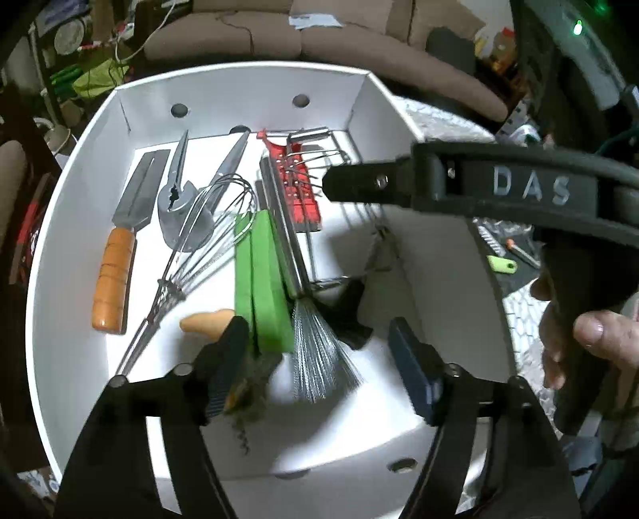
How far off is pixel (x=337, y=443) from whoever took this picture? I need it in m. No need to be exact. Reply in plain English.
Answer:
From where the picture was taken, pixel (x=337, y=443) is about 0.17 m away.
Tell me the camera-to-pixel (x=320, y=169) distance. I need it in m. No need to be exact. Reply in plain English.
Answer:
Looking through the camera, pixel (x=320, y=169) is about 0.28 m away.
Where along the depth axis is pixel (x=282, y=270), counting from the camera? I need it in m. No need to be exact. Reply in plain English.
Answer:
The estimated depth of pixel (x=282, y=270) from the camera is 0.20 m.
